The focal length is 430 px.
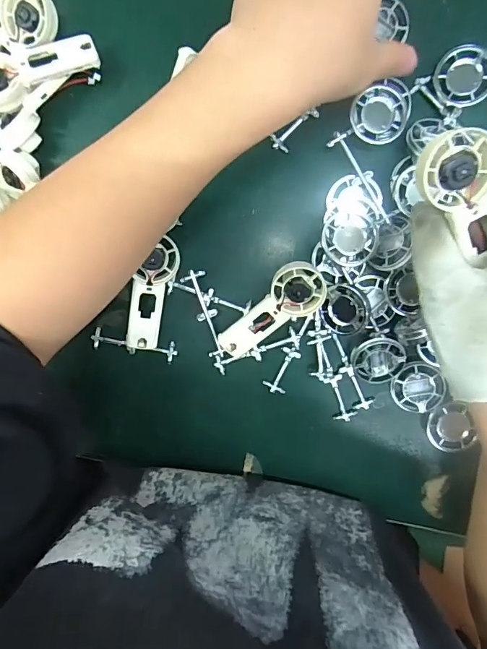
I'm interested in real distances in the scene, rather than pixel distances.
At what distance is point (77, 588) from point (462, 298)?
0.785 ft

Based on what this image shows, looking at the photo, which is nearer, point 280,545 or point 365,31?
point 365,31

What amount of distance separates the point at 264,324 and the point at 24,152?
22.3 centimetres

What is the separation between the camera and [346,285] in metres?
0.311

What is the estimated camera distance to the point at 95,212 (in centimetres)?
22.2

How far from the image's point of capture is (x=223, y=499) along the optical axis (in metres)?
0.309

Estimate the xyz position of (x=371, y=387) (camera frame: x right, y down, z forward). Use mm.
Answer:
(100, 49, 336)

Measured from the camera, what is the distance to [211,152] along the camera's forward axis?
21.8 centimetres

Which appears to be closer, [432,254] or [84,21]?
[432,254]

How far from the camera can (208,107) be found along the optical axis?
0.208 m

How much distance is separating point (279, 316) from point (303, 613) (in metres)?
0.185

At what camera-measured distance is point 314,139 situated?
314 mm

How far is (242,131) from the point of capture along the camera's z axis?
217 mm

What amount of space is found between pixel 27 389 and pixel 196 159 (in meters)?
0.154

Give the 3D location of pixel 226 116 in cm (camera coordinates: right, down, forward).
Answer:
(-0.8, -10.2, 21.0)

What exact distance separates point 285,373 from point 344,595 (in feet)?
0.503

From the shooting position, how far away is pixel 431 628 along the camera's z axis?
0.253 m

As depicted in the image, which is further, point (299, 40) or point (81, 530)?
point (81, 530)

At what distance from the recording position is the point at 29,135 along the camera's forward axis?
1.052 feet

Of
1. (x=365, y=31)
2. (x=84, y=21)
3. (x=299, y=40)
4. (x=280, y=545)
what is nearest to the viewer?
(x=299, y=40)

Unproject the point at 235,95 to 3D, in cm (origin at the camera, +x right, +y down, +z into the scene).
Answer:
(-0.4, -11.0, 20.7)

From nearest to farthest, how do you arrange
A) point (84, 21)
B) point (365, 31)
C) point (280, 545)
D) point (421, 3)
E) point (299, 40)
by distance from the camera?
point (299, 40), point (365, 31), point (280, 545), point (421, 3), point (84, 21)

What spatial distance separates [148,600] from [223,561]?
2.93 inches
